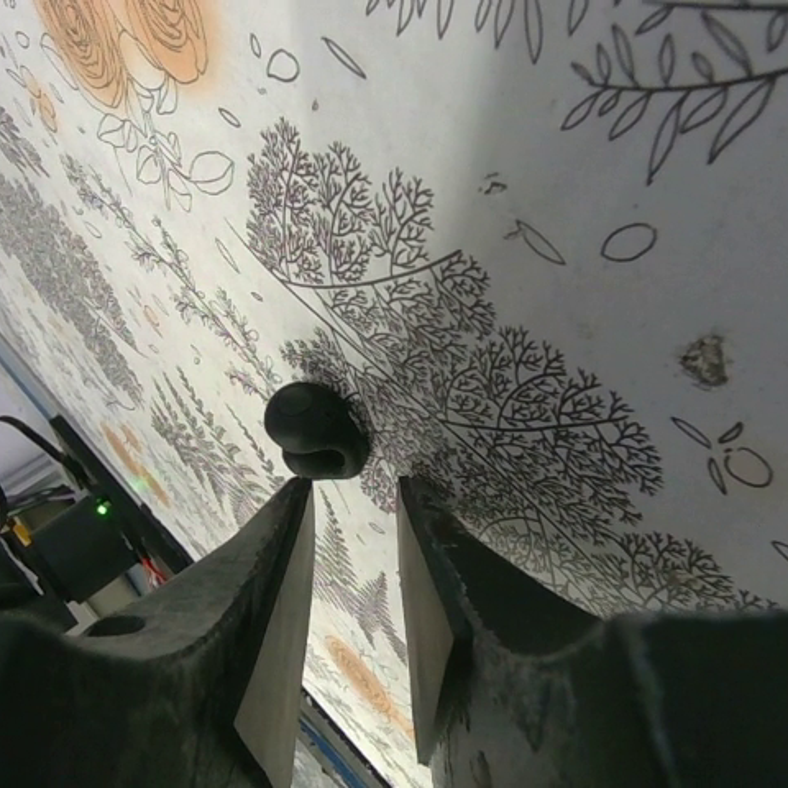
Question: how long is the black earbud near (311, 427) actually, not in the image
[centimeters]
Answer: ~2.5 centimeters

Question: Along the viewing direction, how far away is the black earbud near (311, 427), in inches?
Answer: ~5.8 inches

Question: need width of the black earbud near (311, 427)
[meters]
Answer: ~0.017 meters

